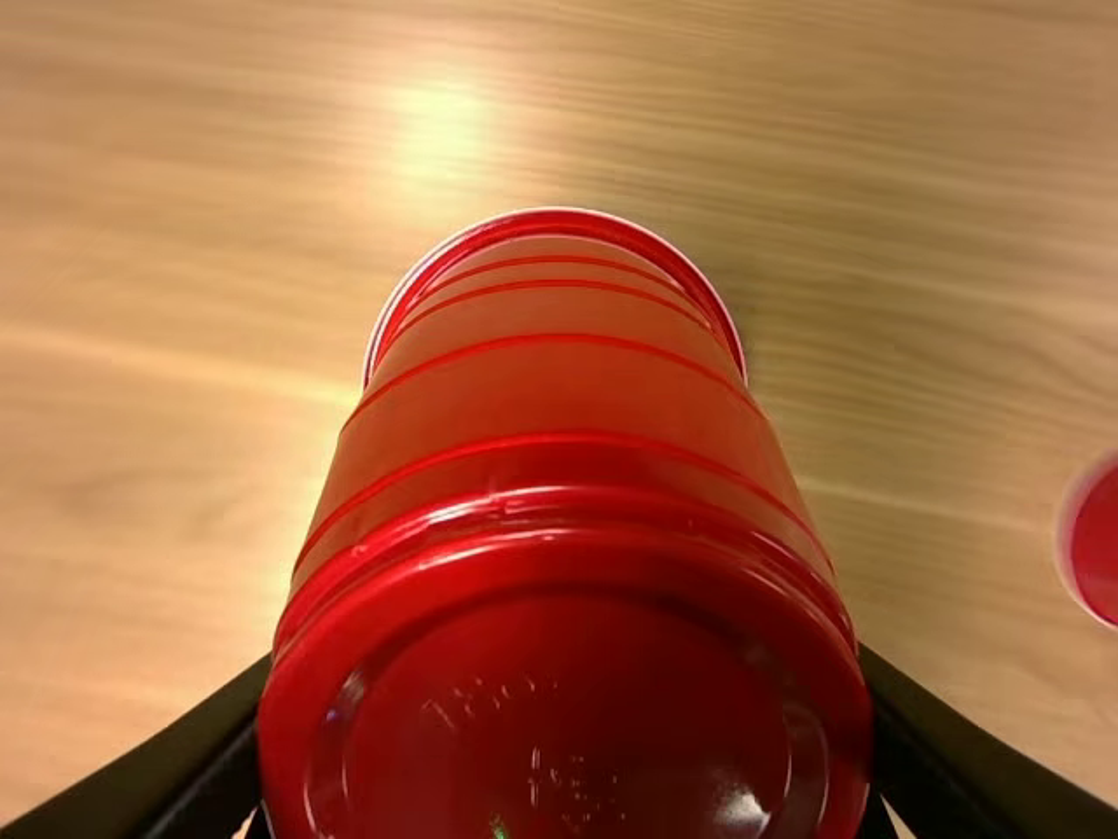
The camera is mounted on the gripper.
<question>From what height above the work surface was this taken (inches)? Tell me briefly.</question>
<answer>It's 12.8 inches up.</answer>
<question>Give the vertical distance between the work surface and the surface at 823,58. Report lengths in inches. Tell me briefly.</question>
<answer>It's 0.0 inches up.</answer>
